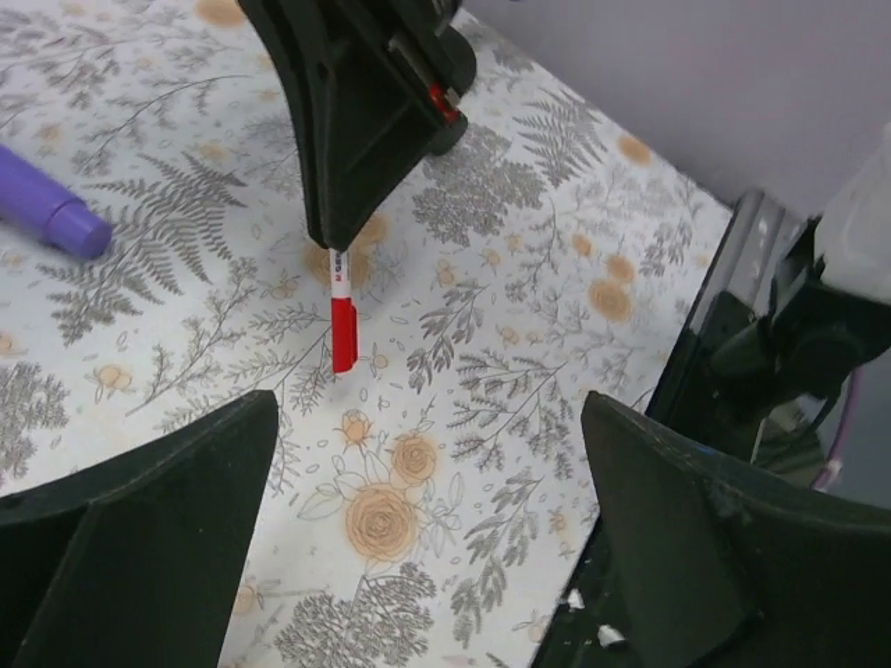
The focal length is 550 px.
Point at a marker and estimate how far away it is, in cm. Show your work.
Pixel: (35, 202)
Edge pixels: (29, 233), (60, 185)
Apparent size = √((60 − 29)² + (233 − 185)²) = 57 px
Physical size ≈ 3.1 cm
Depth = focal length × physical size ÷ apparent size = 550 × 3.1 ÷ 57 = 29.9 cm
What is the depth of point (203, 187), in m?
0.363
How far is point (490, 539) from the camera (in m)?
0.311
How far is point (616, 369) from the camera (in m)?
0.407
